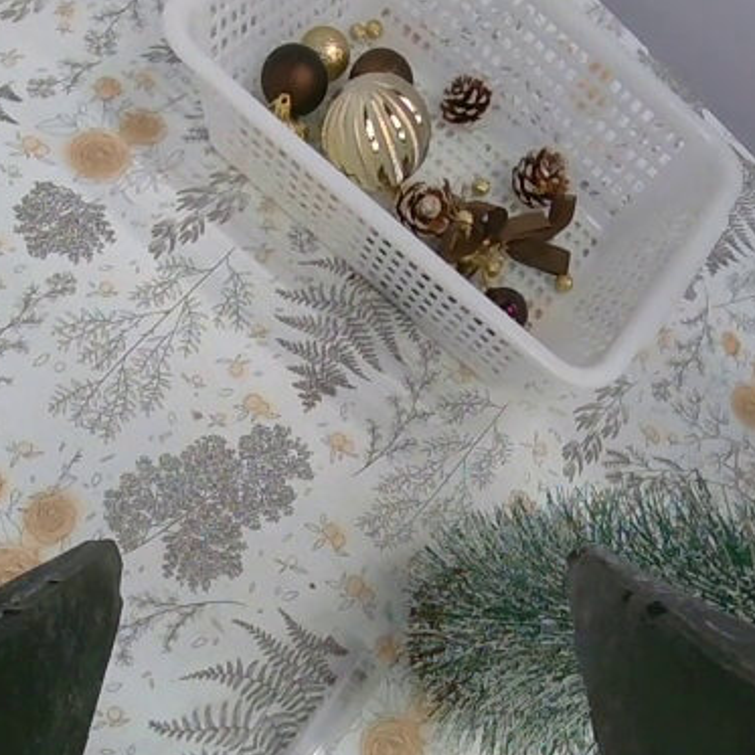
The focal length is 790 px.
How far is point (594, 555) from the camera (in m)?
0.137
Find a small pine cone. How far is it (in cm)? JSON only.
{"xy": [541, 173], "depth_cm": 58.6}
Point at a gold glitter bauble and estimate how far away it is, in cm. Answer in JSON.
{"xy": [326, 41], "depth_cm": 56.8}
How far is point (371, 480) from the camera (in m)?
0.513
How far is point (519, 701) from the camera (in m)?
0.344
